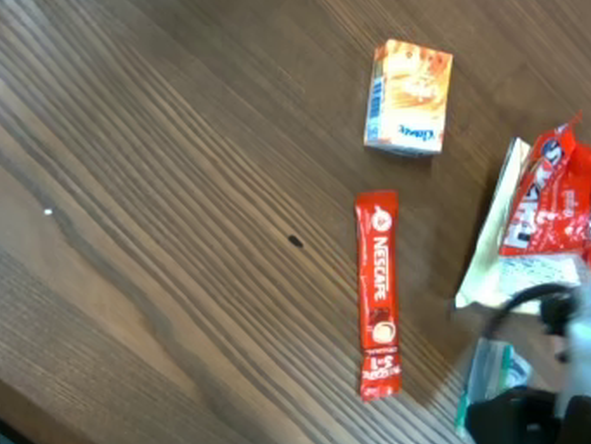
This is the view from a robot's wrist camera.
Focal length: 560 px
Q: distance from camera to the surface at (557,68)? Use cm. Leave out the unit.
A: 47.6
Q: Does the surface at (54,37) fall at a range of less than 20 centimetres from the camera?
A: No.
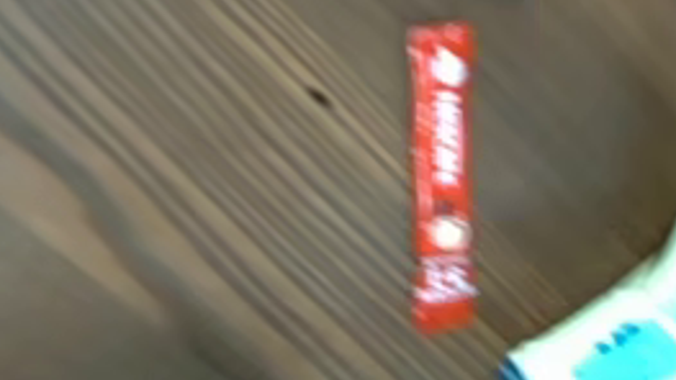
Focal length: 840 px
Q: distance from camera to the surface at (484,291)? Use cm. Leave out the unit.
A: 44.9
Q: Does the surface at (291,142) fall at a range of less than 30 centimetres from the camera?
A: No.
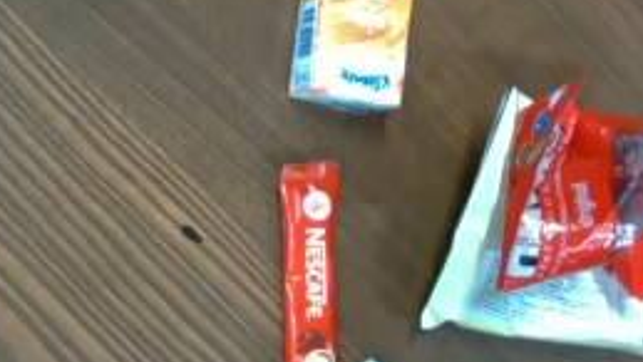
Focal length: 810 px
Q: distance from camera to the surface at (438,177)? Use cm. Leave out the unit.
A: 46.9
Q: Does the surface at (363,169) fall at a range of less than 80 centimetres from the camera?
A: Yes.
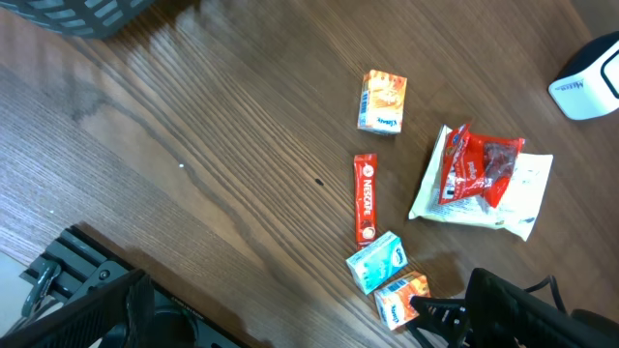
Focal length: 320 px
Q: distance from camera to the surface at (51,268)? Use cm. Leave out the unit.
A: 30.8
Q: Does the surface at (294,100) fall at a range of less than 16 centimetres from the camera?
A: No.
